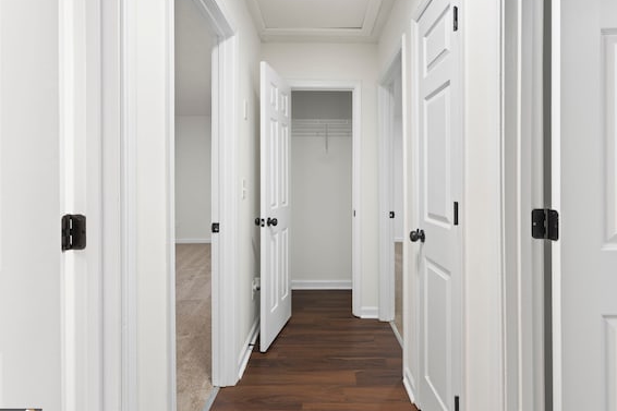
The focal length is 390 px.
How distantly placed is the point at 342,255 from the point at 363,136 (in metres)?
1.74

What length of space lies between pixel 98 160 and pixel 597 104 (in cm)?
138

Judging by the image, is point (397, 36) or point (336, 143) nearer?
point (397, 36)

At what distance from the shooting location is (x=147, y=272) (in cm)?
131

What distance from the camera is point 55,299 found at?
3.15 feet

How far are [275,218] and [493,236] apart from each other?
6.76 feet

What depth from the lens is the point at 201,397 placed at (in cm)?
231

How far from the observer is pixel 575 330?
1.11 metres

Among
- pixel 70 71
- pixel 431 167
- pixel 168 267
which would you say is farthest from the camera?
pixel 431 167

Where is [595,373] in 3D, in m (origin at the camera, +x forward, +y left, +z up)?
(1.10, -0.82, -0.48)

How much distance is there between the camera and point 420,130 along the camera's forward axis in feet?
7.06

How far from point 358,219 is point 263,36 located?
6.23ft

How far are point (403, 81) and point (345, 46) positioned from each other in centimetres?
134

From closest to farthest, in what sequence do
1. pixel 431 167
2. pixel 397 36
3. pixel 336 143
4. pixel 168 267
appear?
pixel 168 267 < pixel 431 167 < pixel 397 36 < pixel 336 143

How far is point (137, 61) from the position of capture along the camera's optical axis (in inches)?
48.0

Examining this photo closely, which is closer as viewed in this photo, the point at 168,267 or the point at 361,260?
the point at 168,267

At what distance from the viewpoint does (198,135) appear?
8113 mm

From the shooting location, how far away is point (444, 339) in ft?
5.81

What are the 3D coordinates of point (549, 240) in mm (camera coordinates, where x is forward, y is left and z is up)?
(1148, -723, -104)

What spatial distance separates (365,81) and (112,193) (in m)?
3.05

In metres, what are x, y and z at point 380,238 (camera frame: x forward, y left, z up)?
(3.60, -0.67, -0.30)

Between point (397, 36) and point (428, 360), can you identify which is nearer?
point (428, 360)

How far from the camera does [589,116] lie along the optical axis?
108 centimetres
